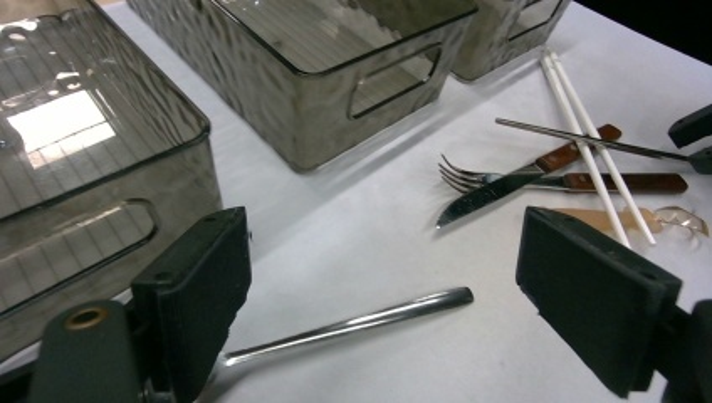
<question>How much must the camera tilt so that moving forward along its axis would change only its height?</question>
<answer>Approx. 37°</answer>
